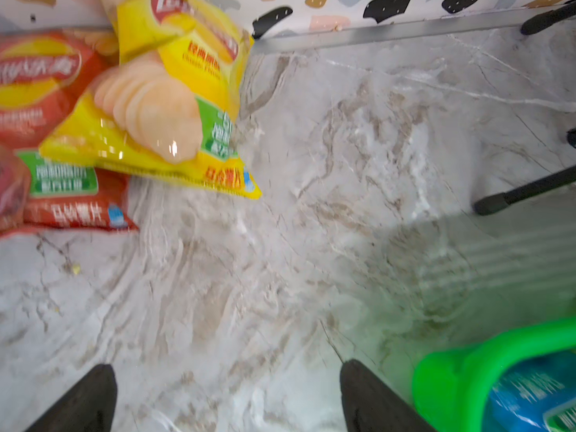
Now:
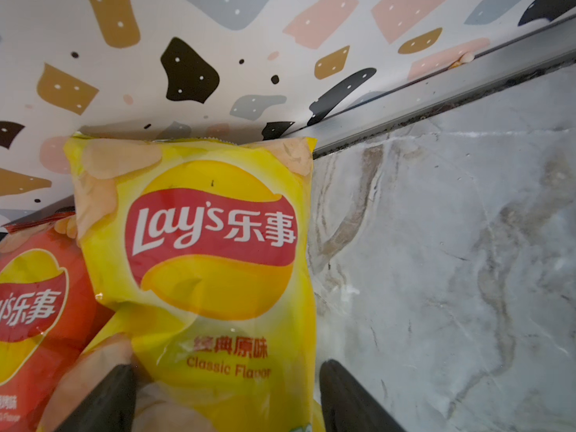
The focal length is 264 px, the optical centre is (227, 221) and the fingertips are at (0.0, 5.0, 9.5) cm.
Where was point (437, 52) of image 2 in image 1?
[324, 15]
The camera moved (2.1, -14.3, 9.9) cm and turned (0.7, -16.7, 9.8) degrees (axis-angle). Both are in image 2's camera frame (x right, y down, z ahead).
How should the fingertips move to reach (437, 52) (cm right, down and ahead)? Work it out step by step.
Match in image 1: (324, 15)
Lens distortion: small, but non-square pixels can throw off triangulation
Depth by eye ≈ 17.1 cm
Right of the camera ≈ 13.6 cm
Down from the camera ≈ -10.3 cm
Offset = (right, down, depth) − fingertips = (13.6, -10.3, 17.1) − (0.0, 5.0, 9.5) = (13.6, -15.3, 7.6) cm
Would closing now pinch that exact spot? no
